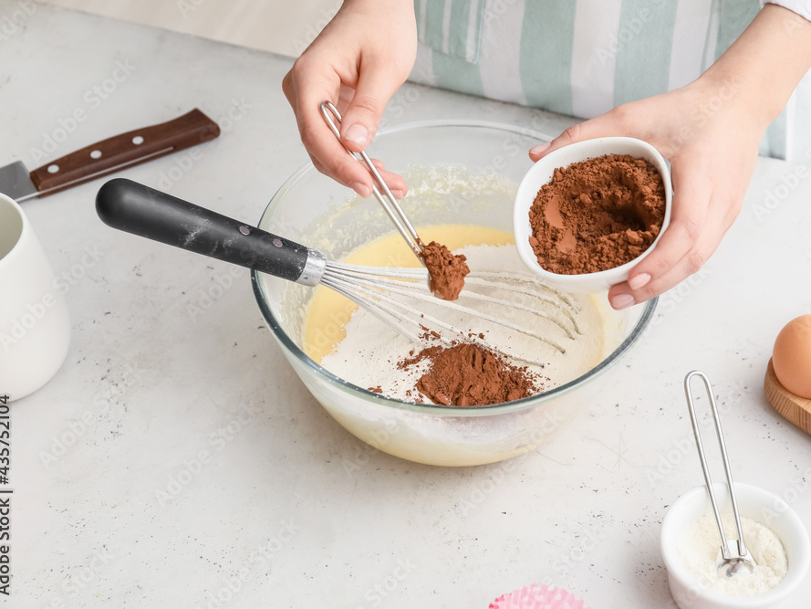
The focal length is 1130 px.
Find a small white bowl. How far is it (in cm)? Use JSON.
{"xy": [545, 176], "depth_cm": 63.7}
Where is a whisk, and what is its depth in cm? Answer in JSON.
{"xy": [348, 280], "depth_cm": 65.7}
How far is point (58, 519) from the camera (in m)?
0.658
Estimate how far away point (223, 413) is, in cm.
70.8
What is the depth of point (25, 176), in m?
0.834
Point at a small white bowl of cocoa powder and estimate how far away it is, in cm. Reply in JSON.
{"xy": [591, 212], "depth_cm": 62.6}
